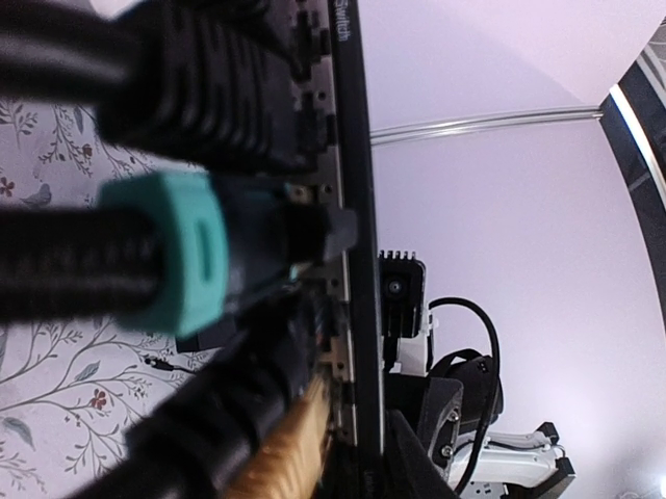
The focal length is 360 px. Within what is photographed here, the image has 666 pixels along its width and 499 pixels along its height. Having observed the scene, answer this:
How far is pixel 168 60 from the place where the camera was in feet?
0.122

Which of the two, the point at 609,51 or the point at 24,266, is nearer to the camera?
the point at 24,266

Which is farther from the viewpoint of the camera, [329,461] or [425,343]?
[425,343]

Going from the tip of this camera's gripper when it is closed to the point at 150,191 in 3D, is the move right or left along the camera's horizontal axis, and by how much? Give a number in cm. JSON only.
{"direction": "left", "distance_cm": 2.2}

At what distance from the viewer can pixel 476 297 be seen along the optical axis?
2.396ft

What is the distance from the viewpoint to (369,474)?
0.249 ft

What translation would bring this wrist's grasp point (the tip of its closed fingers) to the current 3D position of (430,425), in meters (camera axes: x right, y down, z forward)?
(0.050, 0.040, 0.065)

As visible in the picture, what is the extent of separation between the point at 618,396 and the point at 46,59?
0.993 metres

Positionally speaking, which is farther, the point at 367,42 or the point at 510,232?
the point at 510,232

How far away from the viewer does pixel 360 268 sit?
0.246 feet

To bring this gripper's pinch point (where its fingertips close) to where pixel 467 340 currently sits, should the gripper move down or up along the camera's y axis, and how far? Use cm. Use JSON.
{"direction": "down", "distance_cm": 15.5}

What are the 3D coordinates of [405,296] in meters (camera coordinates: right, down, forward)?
(0.047, 0.032, 0.217)

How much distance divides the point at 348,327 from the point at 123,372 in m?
0.240

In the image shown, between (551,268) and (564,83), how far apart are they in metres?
0.457

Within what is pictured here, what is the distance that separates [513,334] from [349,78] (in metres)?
0.777

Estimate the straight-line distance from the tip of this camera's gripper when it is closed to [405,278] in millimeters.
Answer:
134

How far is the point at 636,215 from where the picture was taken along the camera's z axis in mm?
703

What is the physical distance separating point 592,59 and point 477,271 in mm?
584

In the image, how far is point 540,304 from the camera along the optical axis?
2.305ft

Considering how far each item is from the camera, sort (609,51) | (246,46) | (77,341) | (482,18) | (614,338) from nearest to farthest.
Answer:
(246,46)
(77,341)
(482,18)
(609,51)
(614,338)

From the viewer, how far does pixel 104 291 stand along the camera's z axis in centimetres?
3.4

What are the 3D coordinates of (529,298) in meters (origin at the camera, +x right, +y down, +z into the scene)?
(0.449, 0.122, 0.710)

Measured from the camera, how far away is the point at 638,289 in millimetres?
656

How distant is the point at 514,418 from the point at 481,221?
45.7 centimetres

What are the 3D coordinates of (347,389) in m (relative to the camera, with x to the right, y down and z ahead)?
(0.004, 0.033, 0.078)

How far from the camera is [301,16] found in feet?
0.229

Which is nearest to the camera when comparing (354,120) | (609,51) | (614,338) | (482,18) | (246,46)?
(246,46)
